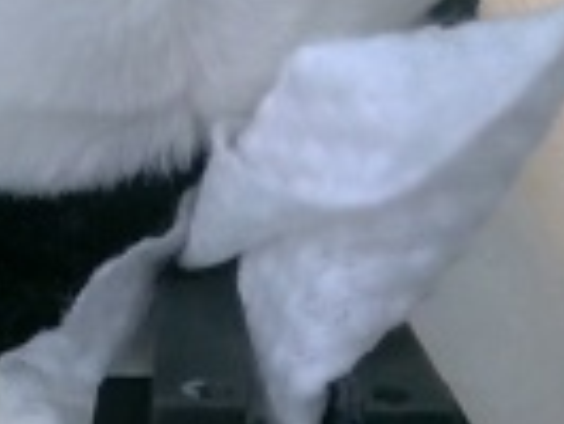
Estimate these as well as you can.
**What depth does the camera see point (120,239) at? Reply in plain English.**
The camera sees point (120,239) at a depth of 9.6 cm.

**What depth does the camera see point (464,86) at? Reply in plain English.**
The camera sees point (464,86) at a depth of 7.8 cm.

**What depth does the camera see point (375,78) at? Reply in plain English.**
The camera sees point (375,78) at a depth of 8.2 cm.

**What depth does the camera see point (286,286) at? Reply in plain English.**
The camera sees point (286,286) at a depth of 8.8 cm.

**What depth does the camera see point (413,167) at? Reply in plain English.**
The camera sees point (413,167) at a depth of 8.0 cm.

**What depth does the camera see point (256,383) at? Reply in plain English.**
The camera sees point (256,383) at a depth of 8.7 cm.

